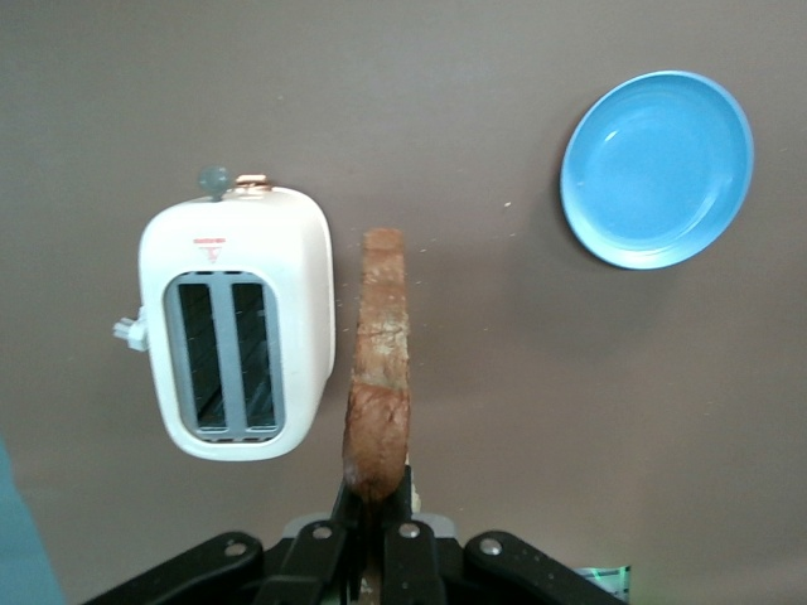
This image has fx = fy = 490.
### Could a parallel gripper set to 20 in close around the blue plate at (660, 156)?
Yes

